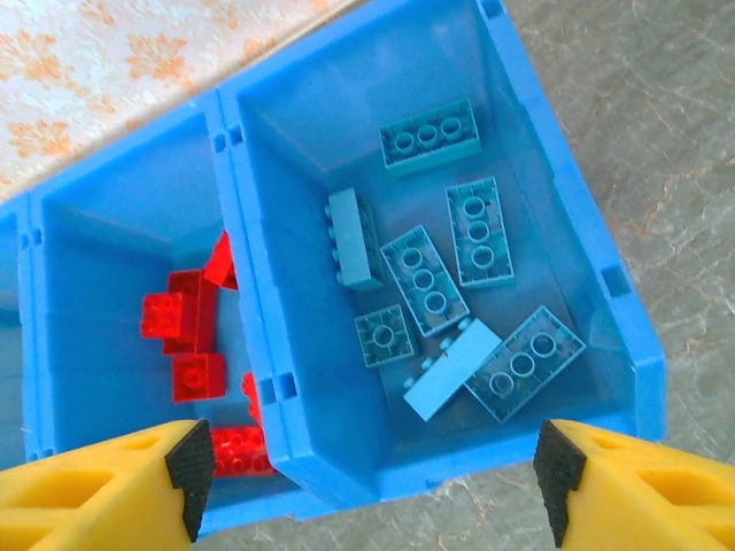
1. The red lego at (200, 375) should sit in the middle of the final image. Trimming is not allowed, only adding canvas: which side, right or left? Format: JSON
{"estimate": "left"}
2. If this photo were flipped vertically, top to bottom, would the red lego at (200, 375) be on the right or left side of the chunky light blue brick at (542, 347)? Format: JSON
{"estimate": "left"}
